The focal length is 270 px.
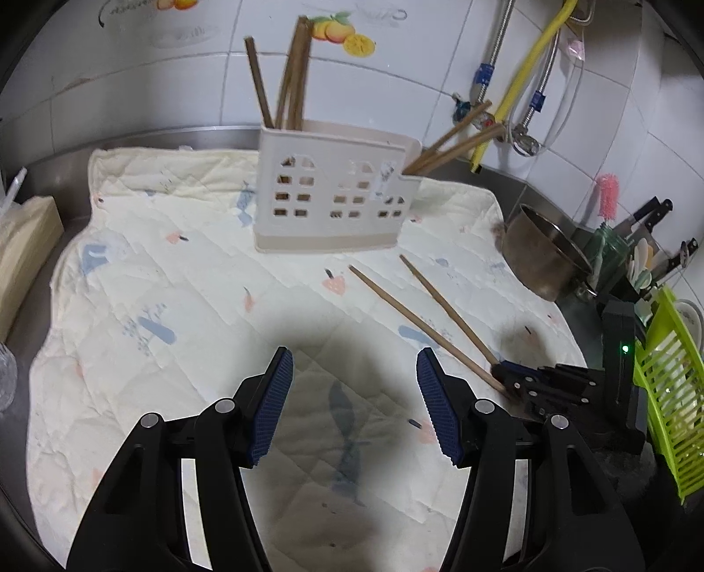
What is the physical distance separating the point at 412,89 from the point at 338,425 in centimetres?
45.2

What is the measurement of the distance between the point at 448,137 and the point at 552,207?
0.409m

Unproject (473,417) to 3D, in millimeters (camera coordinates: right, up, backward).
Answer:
(37, -41, -71)

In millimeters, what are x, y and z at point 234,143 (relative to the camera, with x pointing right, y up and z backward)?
(-163, 192, -306)

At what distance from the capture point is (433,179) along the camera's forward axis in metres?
0.445

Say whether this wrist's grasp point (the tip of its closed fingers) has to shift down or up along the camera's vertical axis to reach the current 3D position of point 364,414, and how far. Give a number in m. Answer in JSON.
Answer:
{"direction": "down", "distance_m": 0.067}

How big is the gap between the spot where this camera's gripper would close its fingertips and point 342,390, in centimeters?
9.2

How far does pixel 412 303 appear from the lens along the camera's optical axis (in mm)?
298

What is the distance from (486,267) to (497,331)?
0.138 metres

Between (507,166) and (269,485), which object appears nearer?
(269,485)

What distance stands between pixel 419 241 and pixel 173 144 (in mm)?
386

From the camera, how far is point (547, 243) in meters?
0.331

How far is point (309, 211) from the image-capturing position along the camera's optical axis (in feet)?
0.922

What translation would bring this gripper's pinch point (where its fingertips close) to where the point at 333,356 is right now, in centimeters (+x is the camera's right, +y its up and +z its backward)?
(-1.8, -2.7, -9.7)

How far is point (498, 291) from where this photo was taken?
0.360 meters

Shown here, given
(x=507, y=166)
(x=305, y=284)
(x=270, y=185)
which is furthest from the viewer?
(x=507, y=166)

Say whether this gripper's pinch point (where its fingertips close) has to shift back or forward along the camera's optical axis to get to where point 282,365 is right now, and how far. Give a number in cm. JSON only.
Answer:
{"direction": "back", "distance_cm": 2.6}

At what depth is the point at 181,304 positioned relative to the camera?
8.66 inches

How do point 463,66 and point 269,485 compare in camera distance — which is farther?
point 463,66

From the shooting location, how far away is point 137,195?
0.275 m

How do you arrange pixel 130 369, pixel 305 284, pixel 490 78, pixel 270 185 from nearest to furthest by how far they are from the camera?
pixel 130 369 → pixel 270 185 → pixel 305 284 → pixel 490 78

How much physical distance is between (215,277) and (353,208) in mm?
168

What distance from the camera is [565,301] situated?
0.418m

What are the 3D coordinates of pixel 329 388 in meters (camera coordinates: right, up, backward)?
(-0.020, -0.083, -0.206)

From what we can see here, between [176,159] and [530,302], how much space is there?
0.554 meters

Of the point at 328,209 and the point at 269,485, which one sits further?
the point at 328,209

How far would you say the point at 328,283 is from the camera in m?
0.290
